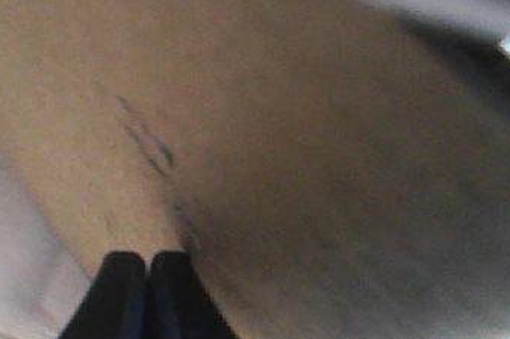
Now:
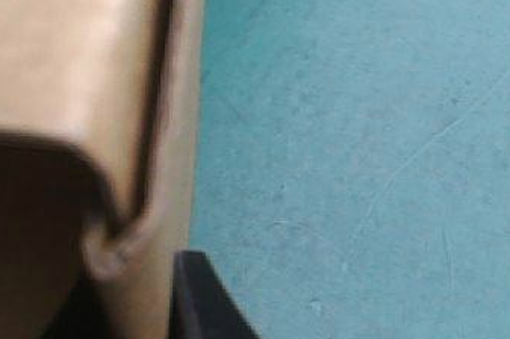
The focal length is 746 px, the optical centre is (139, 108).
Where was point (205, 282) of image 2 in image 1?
on the gripper
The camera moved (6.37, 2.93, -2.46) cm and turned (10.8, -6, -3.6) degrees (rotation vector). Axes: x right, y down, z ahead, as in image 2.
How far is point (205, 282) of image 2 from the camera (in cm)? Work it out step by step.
Same point in image 1: it moves with the camera, so can't triangulate
Depth: about 10.6 cm
